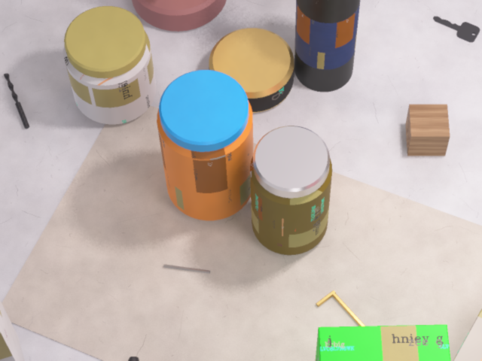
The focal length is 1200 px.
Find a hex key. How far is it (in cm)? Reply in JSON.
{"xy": [342, 304], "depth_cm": 109.5}
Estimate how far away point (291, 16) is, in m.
1.263
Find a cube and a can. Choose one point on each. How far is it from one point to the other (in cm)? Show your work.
Cube: pixel (427, 129), depth ≈ 114.7 cm
Can: pixel (256, 65), depth ≈ 119.0 cm
Gap across the image ≈ 17.5 cm
Depth gap = 119.0 - 114.7 = 4.3 cm
Distance = √(gap across the image² + depth gap²) = √(17.5² + 4.3²) = 18.0 cm
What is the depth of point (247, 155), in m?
1.075
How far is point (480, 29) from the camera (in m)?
1.249
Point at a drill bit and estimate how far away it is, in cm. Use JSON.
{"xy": [17, 102], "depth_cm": 121.0}
